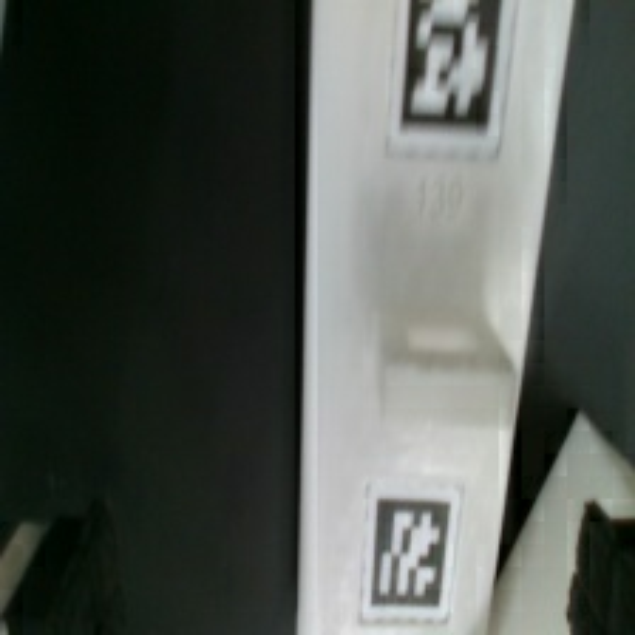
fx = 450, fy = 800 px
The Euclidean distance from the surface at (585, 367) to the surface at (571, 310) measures 1 centimeter.
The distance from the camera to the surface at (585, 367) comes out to 13 centimeters.
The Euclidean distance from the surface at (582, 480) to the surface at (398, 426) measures 5 centimeters.
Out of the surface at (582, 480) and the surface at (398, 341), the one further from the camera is the surface at (582, 480).
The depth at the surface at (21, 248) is 11 centimeters.
